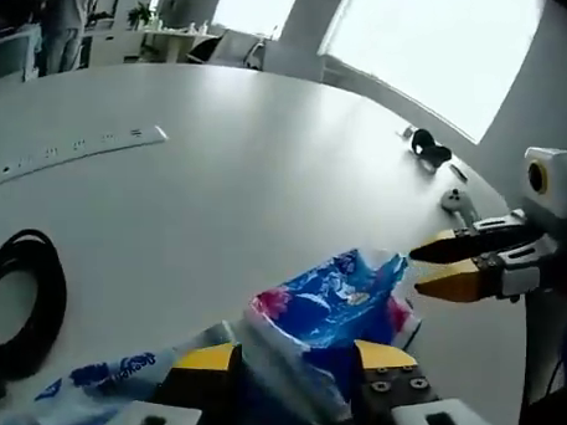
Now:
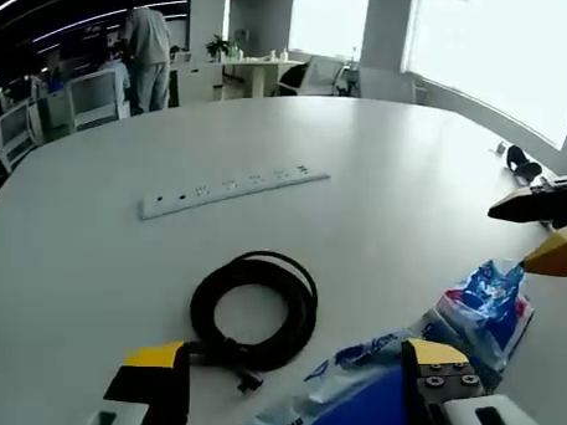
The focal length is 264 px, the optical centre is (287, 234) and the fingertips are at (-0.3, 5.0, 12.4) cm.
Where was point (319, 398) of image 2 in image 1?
out of view
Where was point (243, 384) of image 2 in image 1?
out of view
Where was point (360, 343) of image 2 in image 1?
[104, 362]
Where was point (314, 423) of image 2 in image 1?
out of view
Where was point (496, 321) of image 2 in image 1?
[341, 345]
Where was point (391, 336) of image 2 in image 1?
[148, 357]
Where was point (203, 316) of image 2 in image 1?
out of view
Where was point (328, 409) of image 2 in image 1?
out of view
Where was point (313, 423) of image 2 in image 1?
out of view
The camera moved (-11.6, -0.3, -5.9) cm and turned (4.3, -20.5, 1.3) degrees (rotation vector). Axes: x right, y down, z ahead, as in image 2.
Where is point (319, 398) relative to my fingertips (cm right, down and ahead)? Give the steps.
In image 1: out of view, so can't triangulate
Depth by eye ≈ 15.6 cm
Right of the camera ≈ 2.2 cm
Down from the camera ≈ 11.3 cm
Offset = (right, down, depth) − fingertips = (2.2, 11.3, 15.6) − (-0.3, 5.0, 12.4) = (2.5, 6.3, 3.2) cm
Between the fingers? no
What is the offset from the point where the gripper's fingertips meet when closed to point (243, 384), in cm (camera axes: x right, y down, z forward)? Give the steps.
In image 1: out of view, so can't triangulate
Depth by eye ≈ 15.9 cm
Right of the camera ≈ -3.0 cm
Down from the camera ≈ 10.3 cm
Offset = (right, down, depth) − fingertips = (-3.0, 10.3, 15.9) − (-0.3, 5.0, 12.4) = (-2.7, 5.3, 3.5) cm
Between the fingers? no
